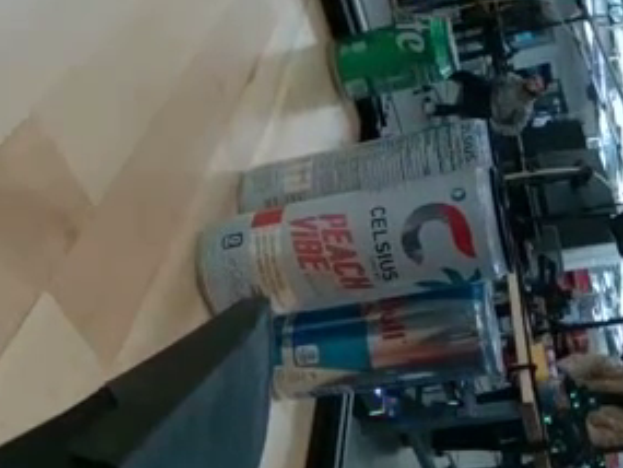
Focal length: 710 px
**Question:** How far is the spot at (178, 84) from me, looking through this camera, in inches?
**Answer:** 15.5 inches

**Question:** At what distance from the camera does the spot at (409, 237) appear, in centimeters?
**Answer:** 33.8 centimeters

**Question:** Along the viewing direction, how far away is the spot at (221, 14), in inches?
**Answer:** 18.5 inches

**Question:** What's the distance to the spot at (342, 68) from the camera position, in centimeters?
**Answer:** 73.4 centimeters

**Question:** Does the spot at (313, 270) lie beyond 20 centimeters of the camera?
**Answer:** yep

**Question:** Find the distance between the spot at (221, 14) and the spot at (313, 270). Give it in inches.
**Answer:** 8.1 inches

